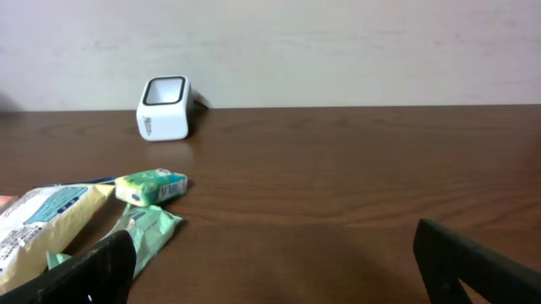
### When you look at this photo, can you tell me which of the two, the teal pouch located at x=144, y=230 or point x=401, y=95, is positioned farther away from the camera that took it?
point x=401, y=95

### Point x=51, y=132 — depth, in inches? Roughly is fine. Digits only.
22

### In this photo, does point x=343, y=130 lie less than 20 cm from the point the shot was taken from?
No

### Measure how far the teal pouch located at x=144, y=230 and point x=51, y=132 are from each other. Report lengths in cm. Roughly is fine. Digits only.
43

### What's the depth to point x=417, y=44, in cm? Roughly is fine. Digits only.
51

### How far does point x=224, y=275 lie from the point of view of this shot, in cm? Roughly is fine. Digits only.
27

